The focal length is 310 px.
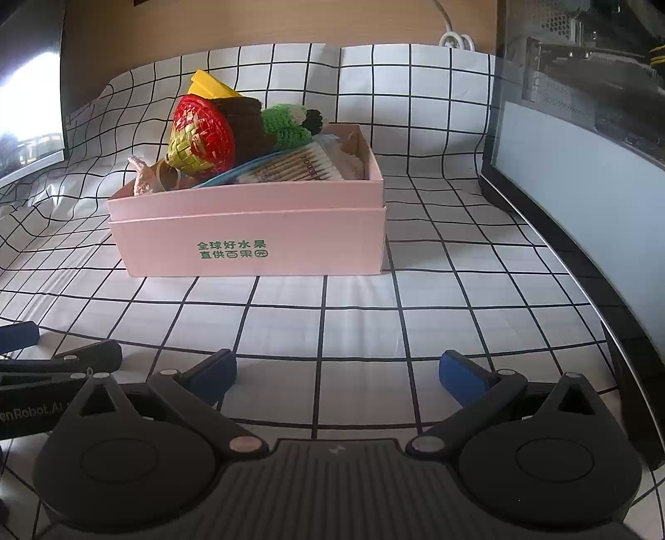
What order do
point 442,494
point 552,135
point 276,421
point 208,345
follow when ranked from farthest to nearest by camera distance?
point 552,135
point 208,345
point 276,421
point 442,494

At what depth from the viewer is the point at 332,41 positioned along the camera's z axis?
1.016 feet

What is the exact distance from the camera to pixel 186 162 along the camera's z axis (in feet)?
0.62

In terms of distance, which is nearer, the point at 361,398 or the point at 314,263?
the point at 361,398

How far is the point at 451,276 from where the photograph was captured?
220mm

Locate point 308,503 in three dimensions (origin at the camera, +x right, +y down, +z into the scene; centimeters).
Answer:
(-0.5, 3.6, 4.2)

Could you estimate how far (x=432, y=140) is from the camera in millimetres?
342

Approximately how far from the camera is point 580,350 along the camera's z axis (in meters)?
0.16

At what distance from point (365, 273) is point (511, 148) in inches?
8.54

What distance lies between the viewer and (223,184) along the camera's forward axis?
0.632 feet

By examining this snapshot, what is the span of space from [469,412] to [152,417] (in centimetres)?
8.5

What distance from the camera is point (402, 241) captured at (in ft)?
0.84

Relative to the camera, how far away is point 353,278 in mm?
216

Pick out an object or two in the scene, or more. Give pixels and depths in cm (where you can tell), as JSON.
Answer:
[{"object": "green crocheted toy", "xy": [287, 123], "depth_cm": 21.2}, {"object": "glass-sided computer case", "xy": [582, 125]}]

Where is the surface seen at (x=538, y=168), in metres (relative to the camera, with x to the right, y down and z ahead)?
(0.180, -0.102, 0.227)

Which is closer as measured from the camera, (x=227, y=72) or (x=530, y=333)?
(x=530, y=333)

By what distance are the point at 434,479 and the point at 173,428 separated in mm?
55

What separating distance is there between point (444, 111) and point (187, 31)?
36.8 cm
